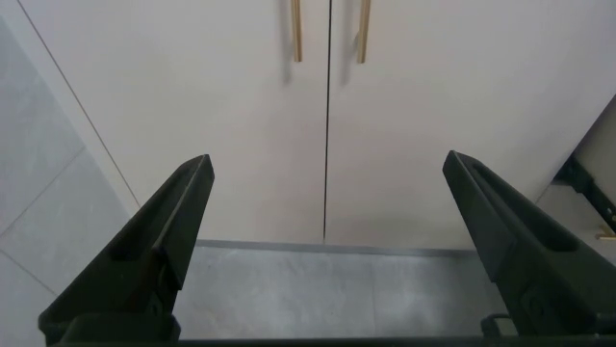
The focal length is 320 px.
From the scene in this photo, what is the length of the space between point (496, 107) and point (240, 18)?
39.6 centimetres

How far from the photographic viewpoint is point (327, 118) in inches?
19.82

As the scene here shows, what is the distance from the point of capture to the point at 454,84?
451 mm

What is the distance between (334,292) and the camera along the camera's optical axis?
2.679ft

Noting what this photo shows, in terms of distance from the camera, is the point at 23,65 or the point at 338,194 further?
the point at 338,194

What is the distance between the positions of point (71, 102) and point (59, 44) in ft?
0.318

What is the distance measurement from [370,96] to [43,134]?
19.73 inches

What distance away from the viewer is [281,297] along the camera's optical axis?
81.0 centimetres

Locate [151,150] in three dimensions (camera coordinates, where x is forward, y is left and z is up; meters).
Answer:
(0.558, 0.283, 0.045)

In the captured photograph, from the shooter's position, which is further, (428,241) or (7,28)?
(428,241)

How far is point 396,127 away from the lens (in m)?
0.511

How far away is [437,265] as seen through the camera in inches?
33.73

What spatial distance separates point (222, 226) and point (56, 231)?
0.312 metres

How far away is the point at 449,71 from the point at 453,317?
62.1 cm

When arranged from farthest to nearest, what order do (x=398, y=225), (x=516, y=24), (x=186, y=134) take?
(x=398, y=225), (x=186, y=134), (x=516, y=24)

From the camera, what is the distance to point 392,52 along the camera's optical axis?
420 millimetres

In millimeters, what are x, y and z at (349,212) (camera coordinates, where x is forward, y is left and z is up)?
(677, -89, -78)

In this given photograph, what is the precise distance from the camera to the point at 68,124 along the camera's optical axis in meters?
0.514

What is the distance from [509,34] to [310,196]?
1.366 feet

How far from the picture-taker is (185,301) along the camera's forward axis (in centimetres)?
80.1

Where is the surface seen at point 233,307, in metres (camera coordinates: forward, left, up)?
(0.793, 0.193, -0.336)

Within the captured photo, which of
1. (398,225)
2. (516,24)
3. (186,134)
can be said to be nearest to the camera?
(516,24)

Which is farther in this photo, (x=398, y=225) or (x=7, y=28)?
(x=398, y=225)
